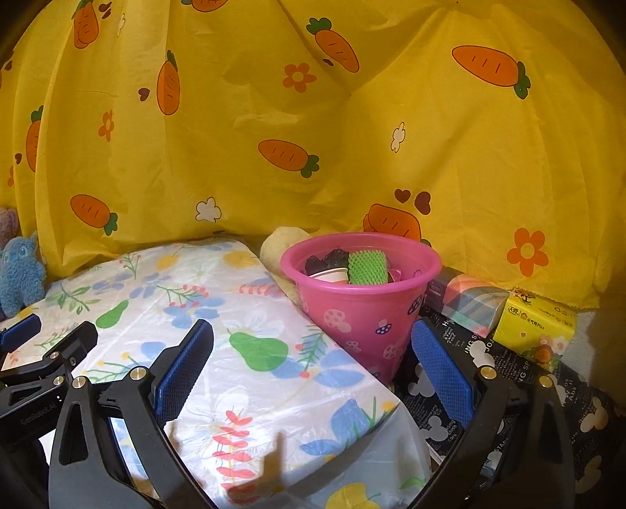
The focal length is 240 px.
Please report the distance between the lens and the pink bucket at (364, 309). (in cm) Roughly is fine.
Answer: 28
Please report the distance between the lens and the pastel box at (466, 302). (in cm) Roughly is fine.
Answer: 35
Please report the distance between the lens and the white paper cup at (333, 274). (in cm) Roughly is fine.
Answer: 33
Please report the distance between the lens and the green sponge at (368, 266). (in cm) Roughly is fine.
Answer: 37
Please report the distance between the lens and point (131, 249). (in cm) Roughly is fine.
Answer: 52
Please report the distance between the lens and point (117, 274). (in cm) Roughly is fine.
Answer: 44
